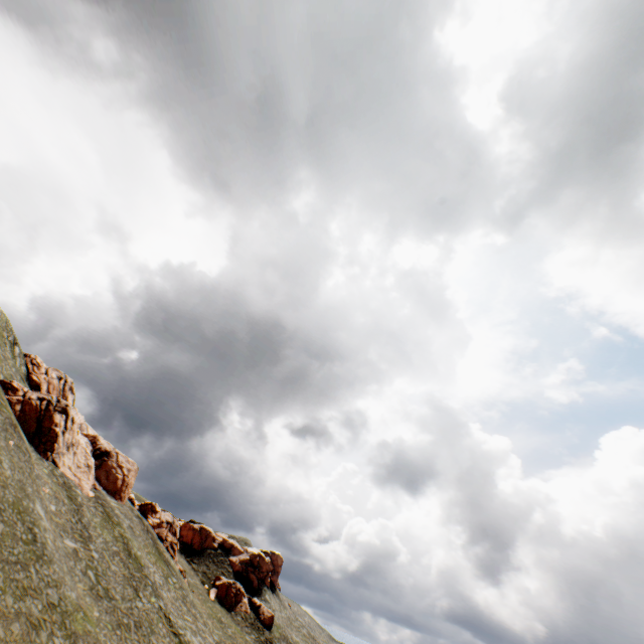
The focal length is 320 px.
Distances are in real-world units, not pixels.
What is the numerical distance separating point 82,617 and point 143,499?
5871 centimetres

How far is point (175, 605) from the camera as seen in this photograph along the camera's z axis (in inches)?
1543

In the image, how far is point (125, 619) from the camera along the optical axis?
98.7 ft

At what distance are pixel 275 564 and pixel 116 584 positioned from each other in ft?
191

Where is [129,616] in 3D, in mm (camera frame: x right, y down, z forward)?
(-18439, 28165, 30812)

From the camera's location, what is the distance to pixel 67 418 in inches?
1746

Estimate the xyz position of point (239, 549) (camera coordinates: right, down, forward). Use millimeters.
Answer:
(-17940, 49857, 70438)

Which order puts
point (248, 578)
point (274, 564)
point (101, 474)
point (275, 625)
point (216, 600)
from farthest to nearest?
point (274, 564), point (248, 578), point (275, 625), point (216, 600), point (101, 474)

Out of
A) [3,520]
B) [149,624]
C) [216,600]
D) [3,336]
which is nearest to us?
[3,520]

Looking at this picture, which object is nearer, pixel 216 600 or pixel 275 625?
pixel 216 600

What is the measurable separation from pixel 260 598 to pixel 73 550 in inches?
1948

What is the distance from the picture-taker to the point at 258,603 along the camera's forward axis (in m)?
60.3

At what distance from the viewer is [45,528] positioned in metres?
28.1

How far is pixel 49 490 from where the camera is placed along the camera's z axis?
34500 mm

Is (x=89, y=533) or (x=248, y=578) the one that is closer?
(x=89, y=533)

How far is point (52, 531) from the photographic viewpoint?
29281 mm

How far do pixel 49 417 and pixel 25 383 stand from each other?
17.1 m

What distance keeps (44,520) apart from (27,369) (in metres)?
40.2

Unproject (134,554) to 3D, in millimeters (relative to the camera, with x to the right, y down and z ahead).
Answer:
(-23221, 28824, 39844)

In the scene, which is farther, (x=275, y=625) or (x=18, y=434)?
(x=275, y=625)

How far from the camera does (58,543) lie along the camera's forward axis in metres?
29.1

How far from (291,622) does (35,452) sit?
215ft

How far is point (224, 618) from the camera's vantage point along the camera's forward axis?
5166 cm
